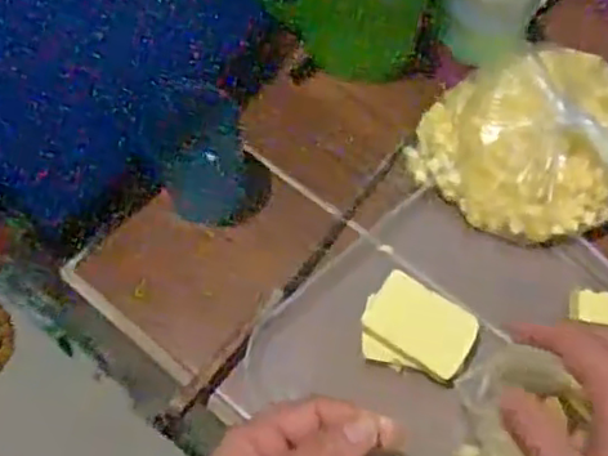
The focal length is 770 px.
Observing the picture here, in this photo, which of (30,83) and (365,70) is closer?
(30,83)

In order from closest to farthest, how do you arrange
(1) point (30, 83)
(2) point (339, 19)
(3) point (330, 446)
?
(3) point (330, 446) → (1) point (30, 83) → (2) point (339, 19)

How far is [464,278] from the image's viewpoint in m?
0.594

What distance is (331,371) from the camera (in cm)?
51.0

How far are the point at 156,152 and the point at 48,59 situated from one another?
0.103 metres

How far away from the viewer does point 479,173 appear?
533 millimetres

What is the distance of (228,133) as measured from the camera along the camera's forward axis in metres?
0.564

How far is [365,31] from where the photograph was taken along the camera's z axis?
58.5 cm

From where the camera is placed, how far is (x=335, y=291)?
523mm

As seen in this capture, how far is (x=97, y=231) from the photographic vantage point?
0.535 m

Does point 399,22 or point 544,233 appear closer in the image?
point 544,233

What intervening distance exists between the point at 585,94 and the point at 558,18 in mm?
129

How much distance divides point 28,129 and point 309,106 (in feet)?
0.709

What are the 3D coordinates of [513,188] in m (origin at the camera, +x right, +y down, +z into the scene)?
(0.144, -0.028, 0.526)

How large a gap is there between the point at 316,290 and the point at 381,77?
0.622 ft

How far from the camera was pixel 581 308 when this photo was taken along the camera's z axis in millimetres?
510

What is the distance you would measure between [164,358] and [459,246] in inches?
9.20

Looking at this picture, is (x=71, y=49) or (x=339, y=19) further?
(x=339, y=19)

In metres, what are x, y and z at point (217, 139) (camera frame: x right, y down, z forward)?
(-0.063, -0.065, 0.560)

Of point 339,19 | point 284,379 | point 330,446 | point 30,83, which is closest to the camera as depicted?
point 330,446

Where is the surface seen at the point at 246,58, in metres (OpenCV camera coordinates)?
(-0.042, -0.125, 0.556)

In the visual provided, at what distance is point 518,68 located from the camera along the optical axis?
0.524 meters

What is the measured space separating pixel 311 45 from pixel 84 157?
0.190m
